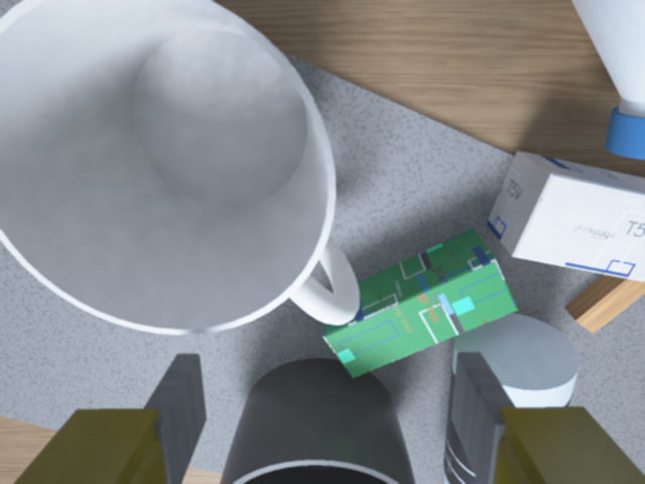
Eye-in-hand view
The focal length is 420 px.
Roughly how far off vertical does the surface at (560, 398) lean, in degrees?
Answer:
63
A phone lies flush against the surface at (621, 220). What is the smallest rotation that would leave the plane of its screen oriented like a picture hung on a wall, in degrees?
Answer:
90
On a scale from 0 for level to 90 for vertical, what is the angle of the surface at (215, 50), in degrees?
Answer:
0
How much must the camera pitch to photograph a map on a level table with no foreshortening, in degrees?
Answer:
27
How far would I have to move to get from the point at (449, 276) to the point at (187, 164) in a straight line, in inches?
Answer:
5
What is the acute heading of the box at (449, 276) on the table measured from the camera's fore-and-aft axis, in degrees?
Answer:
59
